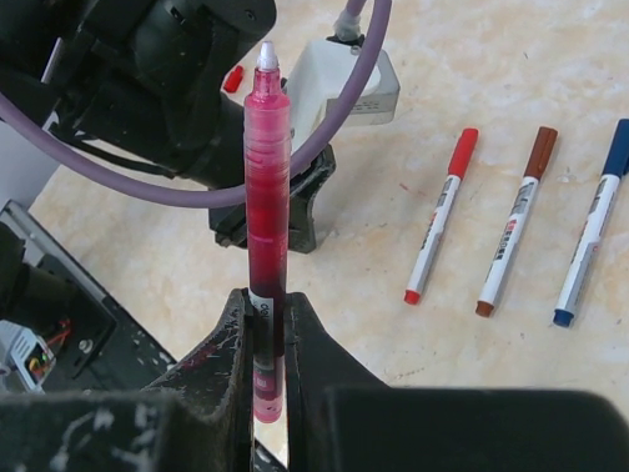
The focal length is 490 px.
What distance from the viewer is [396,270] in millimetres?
363

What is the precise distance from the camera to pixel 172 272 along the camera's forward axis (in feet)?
1.586

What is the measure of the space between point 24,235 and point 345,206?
20.25 inches

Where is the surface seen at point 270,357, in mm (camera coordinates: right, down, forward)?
(-12, 34, 136)

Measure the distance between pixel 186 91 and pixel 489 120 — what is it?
0.797ft

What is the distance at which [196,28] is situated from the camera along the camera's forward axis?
8.43 inches

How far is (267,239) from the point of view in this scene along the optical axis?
0.371ft

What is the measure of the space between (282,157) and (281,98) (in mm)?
12

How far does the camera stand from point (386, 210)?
1.283 ft

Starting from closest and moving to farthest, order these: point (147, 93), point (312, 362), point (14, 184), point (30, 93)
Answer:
point (312, 362) < point (30, 93) < point (147, 93) < point (14, 184)

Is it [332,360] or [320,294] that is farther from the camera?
[320,294]

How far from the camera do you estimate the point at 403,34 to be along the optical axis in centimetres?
47.1

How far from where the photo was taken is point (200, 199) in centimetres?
19.6

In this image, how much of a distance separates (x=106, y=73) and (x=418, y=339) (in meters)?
0.248

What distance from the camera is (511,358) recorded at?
299 millimetres

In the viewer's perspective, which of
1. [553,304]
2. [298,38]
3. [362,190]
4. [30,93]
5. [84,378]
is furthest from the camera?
[298,38]

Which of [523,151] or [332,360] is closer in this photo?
[332,360]

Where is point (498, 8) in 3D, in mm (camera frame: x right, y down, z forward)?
(159, -197, 427)

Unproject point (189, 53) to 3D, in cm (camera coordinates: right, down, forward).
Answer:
(-5.8, -8.5, 22.3)

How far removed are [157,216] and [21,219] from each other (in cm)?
30.6

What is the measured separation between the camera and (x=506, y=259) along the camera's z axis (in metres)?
0.319

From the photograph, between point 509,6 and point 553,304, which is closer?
point 553,304
